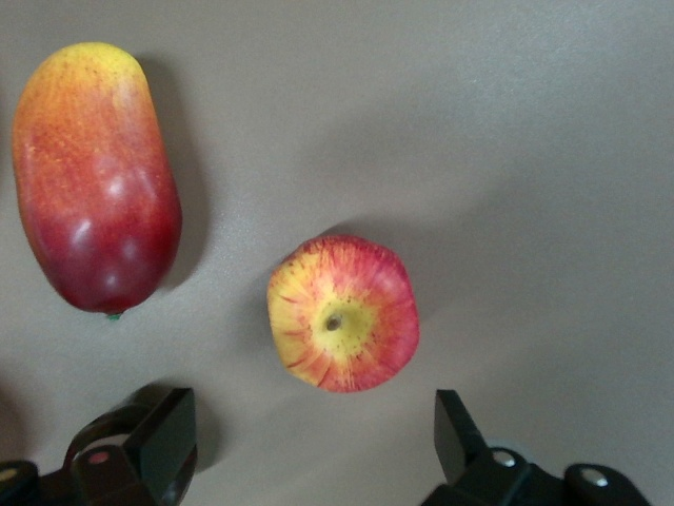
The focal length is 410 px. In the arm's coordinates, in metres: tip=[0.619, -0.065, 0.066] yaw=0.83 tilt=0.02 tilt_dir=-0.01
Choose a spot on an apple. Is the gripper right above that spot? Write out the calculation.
Apple: pixel (341, 313)
Going straight down, the gripper lands at: (320, 353)
Error right in the picture ≈ 0.012 m
Error up in the picture ≈ 0.038 m
Picture right, in the arm's axes = (cos(yaw), sin(yaw)) = (cos(0.83), sin(0.83)) = (0.675, 0.738)
Picture up, in the arm's axes = (-sin(yaw), cos(yaw)) = (-0.738, 0.675)
Move = error right · picture right + error up · picture up = 0.012 · (0.675, 0.738) + 0.038 · (-0.738, 0.675) = (-0.020, 0.035) m
Target = tip + move = (0.619, -0.065) + (-0.020, 0.035) = (0.599, -0.030) m
Distance to move = √((-0.020)² + 0.035²) = 0.040 m
Lined up (within 0.02 m)? 0.040 ≥ 0.02, so no
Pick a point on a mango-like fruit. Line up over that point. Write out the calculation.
Mango-like fruit: pixel (95, 175)
Going straight down, the gripper lands at: (320, 353)
Error right in the picture ≈ -0.088 m
Error up in the picture ≈ 0.097 m
Picture right, in the arm's axes = (cos(yaw), sin(yaw)) = (cos(0.83), sin(0.83)) = (0.675, 0.738)
Picture up, in the arm's axes = (-sin(yaw), cos(yaw)) = (-0.738, 0.675)
Move = error right · picture right + error up · picture up = -0.088 · (0.675, 0.738) + 0.097 · (-0.738, 0.675) = (-0.131, 0.001) m
Target = tip + move = (0.619, -0.065) + (-0.131, 0.001) = (0.488, -0.064) m
Distance to move = √((-0.131)² + 0.001²) = 0.131 m
Lined up before moving (within 0.02 m)? 0.131 ≥ 0.02, so no
